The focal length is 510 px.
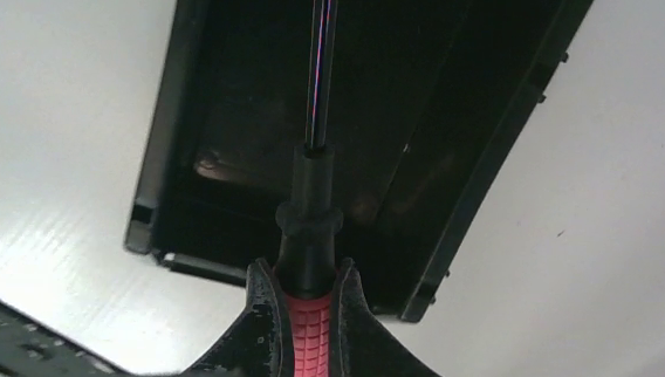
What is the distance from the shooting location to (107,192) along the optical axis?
0.26m

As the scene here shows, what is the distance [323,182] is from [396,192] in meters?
0.14

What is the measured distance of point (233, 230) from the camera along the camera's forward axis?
0.25 m

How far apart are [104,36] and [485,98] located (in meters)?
0.16

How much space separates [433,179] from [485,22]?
0.07 meters

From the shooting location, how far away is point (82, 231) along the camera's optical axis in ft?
0.86

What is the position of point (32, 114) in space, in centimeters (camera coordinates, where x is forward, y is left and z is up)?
(23.5, 14.1, 3.5)

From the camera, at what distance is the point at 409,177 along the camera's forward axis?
9.49 inches

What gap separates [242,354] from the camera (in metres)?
0.08

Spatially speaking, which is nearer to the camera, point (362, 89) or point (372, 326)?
point (372, 326)

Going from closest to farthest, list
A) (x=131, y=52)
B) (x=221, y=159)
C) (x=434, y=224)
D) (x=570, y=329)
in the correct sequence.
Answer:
(x=434, y=224) → (x=131, y=52) → (x=221, y=159) → (x=570, y=329)

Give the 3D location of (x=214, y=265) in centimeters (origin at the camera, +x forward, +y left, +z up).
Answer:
(22.5, 5.3, -3.5)

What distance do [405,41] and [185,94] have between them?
10.8cm

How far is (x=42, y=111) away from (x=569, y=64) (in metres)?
0.25

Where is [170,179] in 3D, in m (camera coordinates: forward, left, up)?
(0.183, 0.059, 0.003)

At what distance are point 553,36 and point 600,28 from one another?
0.314 ft

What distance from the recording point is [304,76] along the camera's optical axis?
23.5 centimetres

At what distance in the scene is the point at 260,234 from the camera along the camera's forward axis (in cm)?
25.3

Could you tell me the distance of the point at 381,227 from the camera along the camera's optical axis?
0.25 meters

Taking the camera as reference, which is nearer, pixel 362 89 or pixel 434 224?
pixel 434 224

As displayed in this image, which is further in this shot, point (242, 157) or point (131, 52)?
point (242, 157)

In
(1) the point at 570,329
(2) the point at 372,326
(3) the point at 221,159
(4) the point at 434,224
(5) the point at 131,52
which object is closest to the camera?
(2) the point at 372,326

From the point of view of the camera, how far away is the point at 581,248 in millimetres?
292
